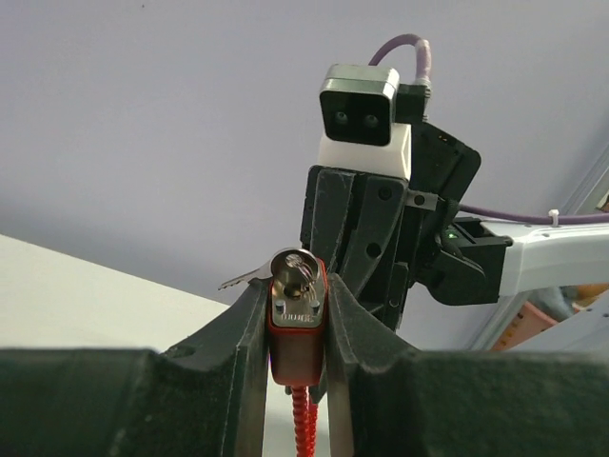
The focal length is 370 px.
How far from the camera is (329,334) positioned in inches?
4.19

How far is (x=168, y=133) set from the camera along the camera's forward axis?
22.22 inches

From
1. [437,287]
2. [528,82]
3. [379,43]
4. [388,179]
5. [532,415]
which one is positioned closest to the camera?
[532,415]

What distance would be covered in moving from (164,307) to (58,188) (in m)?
0.259

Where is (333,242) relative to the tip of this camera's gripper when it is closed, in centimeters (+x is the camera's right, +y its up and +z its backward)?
(1.8, 1.4, -5.2)

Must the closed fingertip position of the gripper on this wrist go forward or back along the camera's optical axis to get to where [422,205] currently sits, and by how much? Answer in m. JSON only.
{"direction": "forward", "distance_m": 0.066}

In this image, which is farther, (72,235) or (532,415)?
(72,235)

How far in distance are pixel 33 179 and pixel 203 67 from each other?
320 millimetres

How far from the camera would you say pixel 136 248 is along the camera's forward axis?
2.071 ft

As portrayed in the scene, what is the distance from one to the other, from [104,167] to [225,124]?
204mm

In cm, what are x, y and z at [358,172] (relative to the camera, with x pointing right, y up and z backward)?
(2.9, 3.5, -21.1)

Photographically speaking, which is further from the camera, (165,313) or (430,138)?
(165,313)

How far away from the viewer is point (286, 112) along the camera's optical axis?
1.863 ft

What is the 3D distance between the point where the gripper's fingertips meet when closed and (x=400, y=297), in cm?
9.6

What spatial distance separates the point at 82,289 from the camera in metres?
0.514

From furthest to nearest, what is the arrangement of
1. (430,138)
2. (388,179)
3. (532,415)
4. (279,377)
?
(430,138)
(388,179)
(279,377)
(532,415)

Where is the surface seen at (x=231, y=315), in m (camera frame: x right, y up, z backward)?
(-0.020, -0.022, -0.099)

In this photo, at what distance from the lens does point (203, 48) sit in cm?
52.1

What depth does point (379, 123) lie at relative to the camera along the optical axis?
0.203 metres

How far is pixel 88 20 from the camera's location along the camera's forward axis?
495 mm

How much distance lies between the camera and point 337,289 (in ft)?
0.401

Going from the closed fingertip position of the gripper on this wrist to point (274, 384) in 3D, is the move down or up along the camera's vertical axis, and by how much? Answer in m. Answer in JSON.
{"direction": "down", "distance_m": 0.187}

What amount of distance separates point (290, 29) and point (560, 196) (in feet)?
1.824

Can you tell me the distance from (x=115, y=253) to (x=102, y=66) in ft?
0.973

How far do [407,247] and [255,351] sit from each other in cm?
15.6

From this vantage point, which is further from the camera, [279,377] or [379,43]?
[379,43]

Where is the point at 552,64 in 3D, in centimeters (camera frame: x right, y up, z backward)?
(38.4, 26.5, -57.0)
